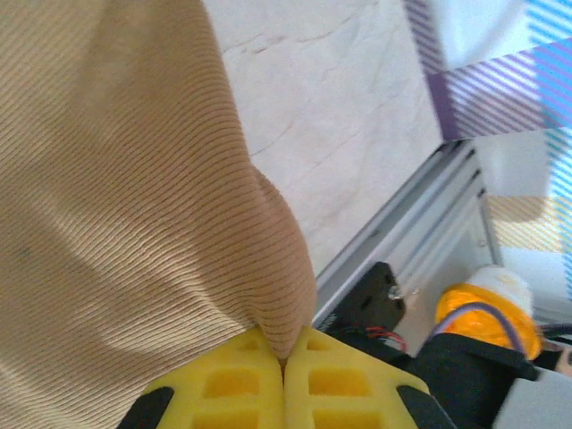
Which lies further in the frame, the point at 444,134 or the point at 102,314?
the point at 444,134

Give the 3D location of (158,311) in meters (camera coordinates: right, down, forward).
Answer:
(-0.046, 0.036, 0.133)

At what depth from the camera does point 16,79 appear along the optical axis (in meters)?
0.148

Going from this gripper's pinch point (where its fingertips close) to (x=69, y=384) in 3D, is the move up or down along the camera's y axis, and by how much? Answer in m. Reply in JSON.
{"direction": "down", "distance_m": 0.038}

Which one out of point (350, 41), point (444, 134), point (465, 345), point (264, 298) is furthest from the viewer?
point (444, 134)

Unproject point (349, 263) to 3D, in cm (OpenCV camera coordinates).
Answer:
(6.1, 4.3, 31.5)

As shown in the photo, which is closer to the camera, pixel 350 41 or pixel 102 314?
pixel 102 314

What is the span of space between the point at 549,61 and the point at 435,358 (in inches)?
12.32

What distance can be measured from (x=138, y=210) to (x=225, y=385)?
8.2 centimetres

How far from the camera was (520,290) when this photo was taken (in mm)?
388

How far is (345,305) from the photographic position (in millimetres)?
306

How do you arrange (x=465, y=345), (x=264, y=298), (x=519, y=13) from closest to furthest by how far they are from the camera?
(x=264, y=298), (x=465, y=345), (x=519, y=13)

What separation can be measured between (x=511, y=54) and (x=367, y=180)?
0.679ft

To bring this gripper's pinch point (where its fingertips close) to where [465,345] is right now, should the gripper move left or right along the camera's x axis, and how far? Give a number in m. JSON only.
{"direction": "right", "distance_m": 0.112}

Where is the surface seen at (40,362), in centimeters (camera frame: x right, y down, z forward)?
(-10.5, 6.4, 15.1)

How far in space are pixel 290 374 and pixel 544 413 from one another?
0.556 ft

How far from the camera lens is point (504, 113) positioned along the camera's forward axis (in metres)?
0.390

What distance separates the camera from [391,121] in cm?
33.6

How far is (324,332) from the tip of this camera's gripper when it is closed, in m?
0.213

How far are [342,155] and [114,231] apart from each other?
207 millimetres

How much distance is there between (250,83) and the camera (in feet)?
0.787

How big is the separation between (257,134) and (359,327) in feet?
0.633

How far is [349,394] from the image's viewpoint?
0.233 feet

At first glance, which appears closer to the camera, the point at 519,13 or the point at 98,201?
the point at 98,201

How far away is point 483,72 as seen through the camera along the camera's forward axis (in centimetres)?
38.1

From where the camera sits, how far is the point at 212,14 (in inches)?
8.64

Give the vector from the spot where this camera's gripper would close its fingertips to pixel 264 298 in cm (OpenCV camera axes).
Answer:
(-0.5, -1.6, -1.1)
